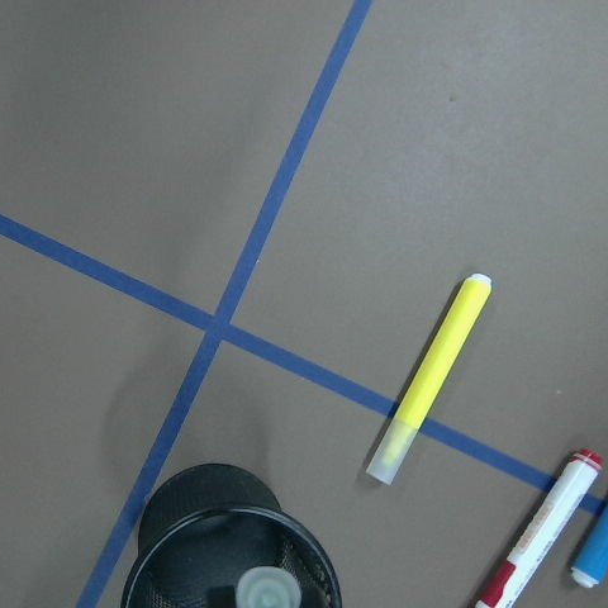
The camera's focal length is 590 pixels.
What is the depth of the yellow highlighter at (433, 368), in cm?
34.2
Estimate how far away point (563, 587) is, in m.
0.347
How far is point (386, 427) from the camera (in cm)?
34.3
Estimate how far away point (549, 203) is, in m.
0.361
